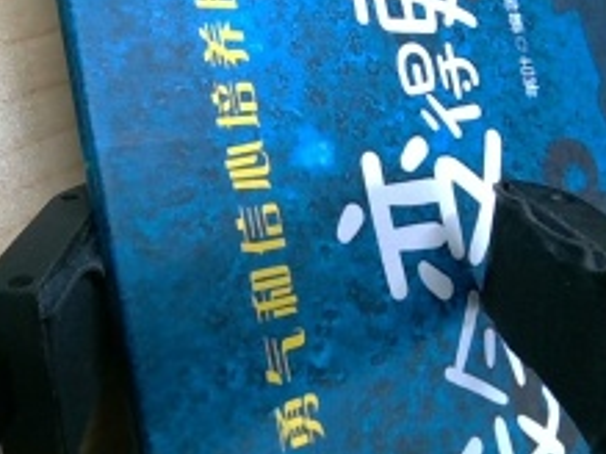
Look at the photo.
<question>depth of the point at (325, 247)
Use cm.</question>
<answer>Looks like 9.1 cm.</answer>
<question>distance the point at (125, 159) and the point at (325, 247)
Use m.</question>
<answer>About 0.032 m, straight-line.</answer>
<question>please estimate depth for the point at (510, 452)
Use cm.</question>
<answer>The camera is 10.4 cm from the point at (510, 452).</answer>
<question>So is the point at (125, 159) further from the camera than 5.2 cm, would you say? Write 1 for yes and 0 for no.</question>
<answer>1</answer>
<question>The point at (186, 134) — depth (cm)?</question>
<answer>Maybe 8.3 cm.</answer>
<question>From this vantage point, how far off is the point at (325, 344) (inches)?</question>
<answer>3.5 in or so.</answer>
